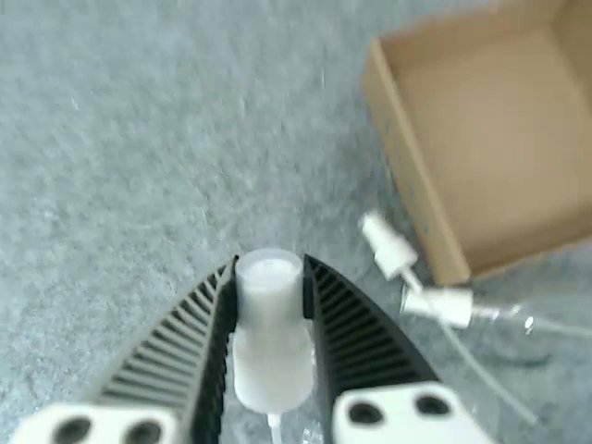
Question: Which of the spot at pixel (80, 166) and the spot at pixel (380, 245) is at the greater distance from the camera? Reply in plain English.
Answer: It's the spot at pixel (80, 166).

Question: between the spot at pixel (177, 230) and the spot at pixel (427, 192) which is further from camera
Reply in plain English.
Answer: My answer is the spot at pixel (177, 230).

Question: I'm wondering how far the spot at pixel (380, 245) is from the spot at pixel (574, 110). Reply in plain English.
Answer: I get 19.9 cm.

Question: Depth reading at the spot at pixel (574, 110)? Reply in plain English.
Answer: Close to 33.3 cm.

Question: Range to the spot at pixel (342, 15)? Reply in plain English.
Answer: 36.8 cm from the camera.

